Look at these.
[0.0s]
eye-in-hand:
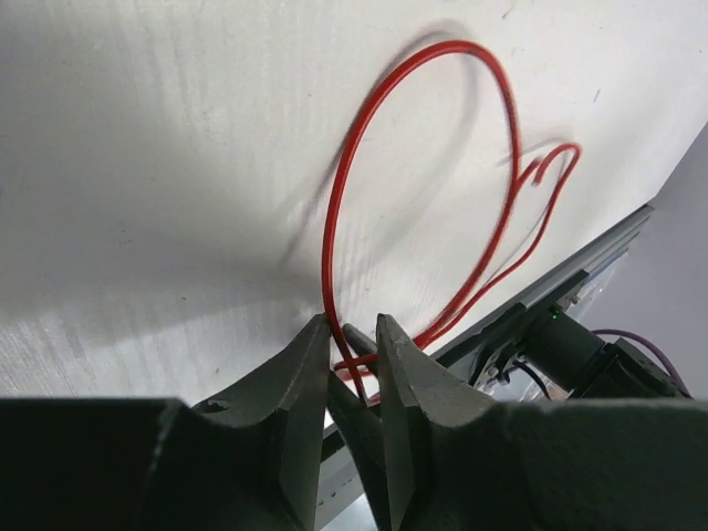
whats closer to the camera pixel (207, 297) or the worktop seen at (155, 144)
The worktop seen at (155, 144)
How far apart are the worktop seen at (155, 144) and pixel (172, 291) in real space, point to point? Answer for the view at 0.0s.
40 millimeters
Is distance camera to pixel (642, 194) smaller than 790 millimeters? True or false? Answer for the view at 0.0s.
True
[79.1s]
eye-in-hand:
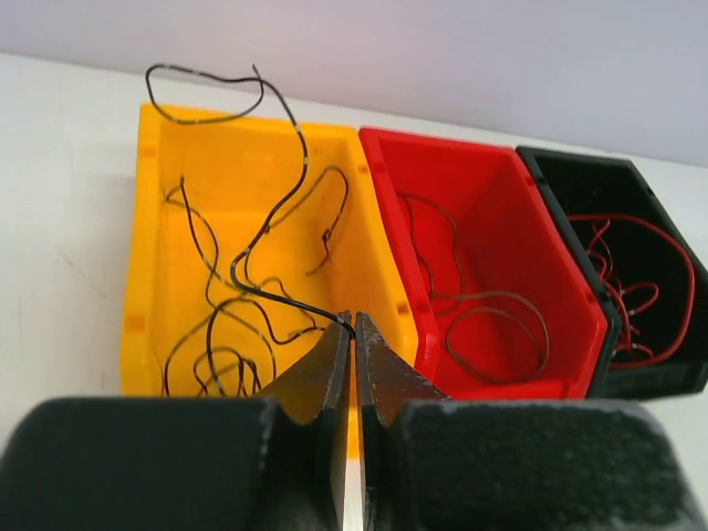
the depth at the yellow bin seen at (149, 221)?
185 millimeters
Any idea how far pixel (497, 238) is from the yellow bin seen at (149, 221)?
222 millimeters
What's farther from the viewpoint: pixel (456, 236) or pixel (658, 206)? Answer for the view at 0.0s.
Pixel (658, 206)
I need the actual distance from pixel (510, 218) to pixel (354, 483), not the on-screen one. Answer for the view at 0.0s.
238 millimeters
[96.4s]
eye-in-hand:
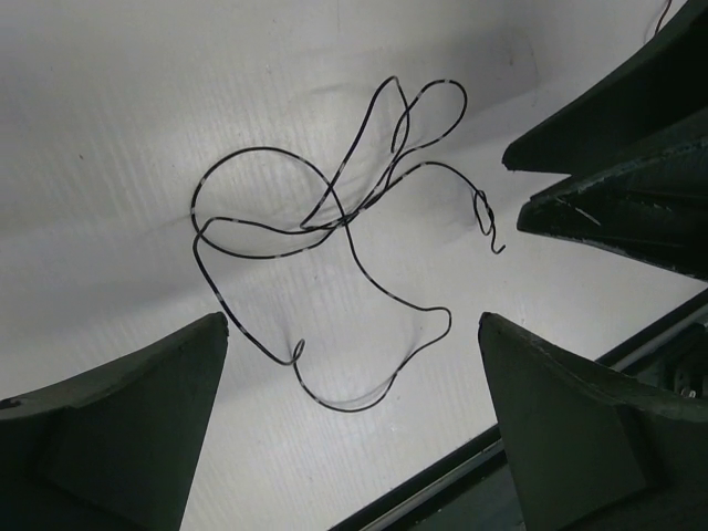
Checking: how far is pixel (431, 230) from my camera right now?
240 millimeters
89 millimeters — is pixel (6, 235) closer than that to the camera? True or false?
False
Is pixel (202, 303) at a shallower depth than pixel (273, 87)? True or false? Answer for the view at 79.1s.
True
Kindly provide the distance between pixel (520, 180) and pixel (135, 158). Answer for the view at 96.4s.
207 millimeters
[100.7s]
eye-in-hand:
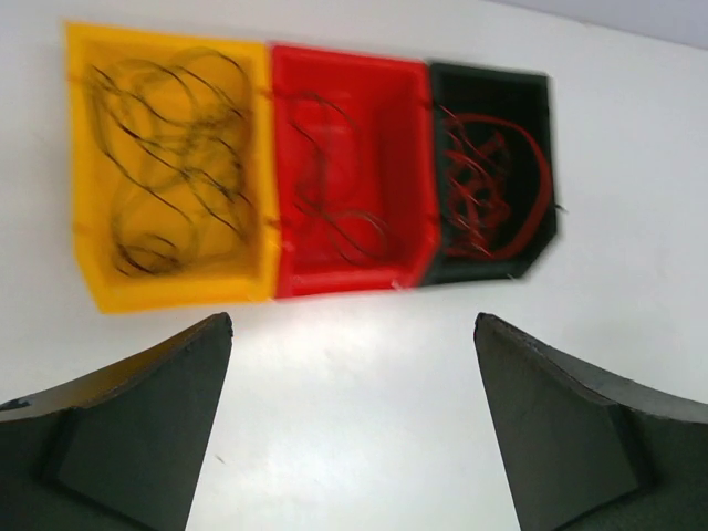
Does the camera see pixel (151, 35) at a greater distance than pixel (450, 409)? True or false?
False
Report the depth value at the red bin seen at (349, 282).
344 millimeters
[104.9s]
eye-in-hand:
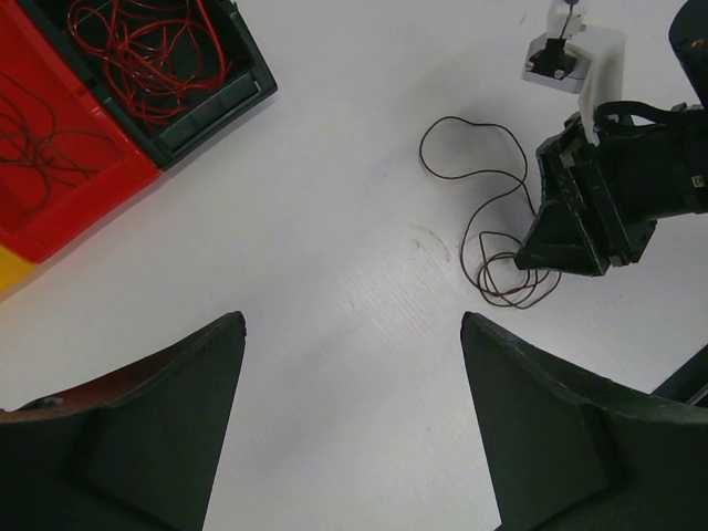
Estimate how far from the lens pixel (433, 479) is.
363 millimeters
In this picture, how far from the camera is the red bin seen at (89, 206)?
334 millimeters
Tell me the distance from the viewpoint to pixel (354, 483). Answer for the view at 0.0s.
343 millimeters
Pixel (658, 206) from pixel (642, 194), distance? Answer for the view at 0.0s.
171 millimeters
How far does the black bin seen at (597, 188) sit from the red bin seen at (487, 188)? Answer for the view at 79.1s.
110 millimeters
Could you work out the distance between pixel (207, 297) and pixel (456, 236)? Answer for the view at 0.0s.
126 millimeters
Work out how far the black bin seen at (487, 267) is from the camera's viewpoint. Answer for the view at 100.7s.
387 millimeters
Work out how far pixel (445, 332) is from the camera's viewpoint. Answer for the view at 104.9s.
377 millimeters
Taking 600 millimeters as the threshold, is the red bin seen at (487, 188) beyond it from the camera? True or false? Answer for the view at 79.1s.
False
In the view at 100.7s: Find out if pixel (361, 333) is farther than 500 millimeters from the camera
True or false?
False
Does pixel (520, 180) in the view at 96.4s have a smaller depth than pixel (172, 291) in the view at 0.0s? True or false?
False
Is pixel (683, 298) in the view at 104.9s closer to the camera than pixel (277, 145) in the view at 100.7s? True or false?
False
